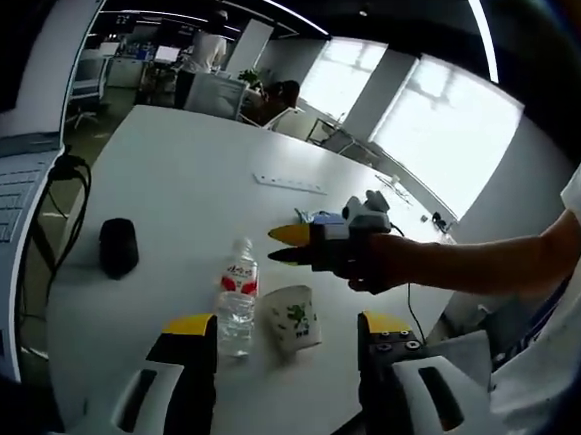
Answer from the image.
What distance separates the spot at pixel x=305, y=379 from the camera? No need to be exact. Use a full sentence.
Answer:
Seen from the camera, the spot at pixel x=305, y=379 lies at a depth of 0.22 metres.
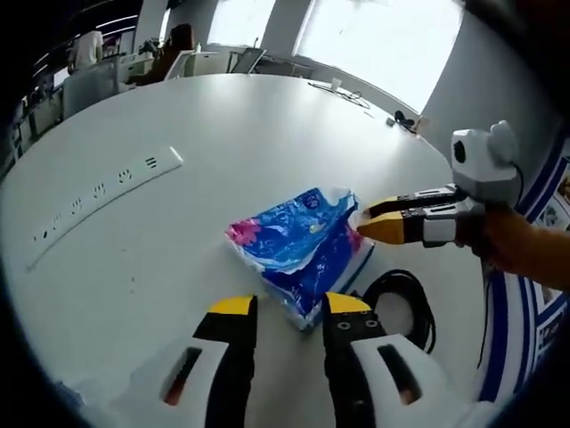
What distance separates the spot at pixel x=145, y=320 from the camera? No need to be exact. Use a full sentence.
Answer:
Seen from the camera, the spot at pixel x=145, y=320 lies at a depth of 0.09 metres.
